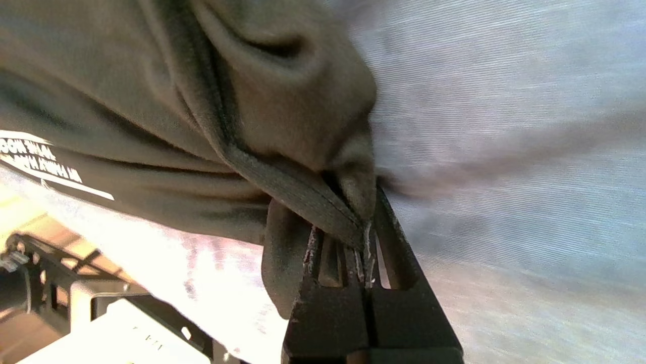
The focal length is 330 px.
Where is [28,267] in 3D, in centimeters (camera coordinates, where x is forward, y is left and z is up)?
(53.1, 49.0, -13.8)

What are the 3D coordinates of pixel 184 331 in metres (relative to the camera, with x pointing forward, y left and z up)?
(0.458, 0.199, -0.210)

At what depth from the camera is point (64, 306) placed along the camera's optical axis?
544 mm

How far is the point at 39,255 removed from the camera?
20.95 inches

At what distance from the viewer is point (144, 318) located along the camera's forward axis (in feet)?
1.507

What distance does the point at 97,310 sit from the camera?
1.575 ft

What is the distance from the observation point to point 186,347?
441 millimetres

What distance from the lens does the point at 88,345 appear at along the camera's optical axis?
0.406 m

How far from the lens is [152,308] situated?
479mm

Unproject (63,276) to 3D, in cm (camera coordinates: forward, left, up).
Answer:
(50.9, 41.5, -14.7)

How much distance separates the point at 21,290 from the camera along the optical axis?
0.532 metres

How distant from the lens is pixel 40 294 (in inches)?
21.64
